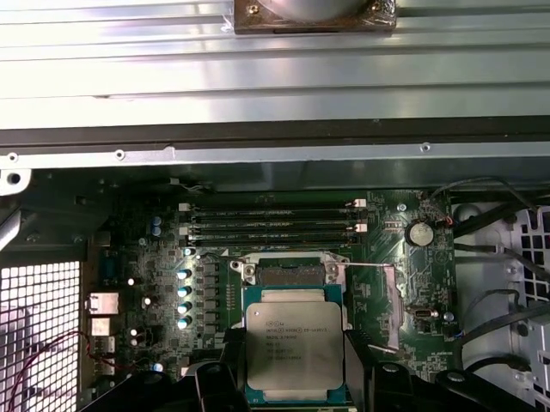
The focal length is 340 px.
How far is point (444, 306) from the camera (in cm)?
28.9
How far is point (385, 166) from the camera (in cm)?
19.8
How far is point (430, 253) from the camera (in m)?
0.294
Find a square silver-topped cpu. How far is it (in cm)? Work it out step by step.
Location: (295, 338)
Edges: (294, 302), (294, 390)
Span in the image = 390 - 302 = 88 px
Real span ~ 3.8 cm
Distance from the camera = focal length * real span / span in the image = 340 * 3.8 / 88 = 14.7 cm
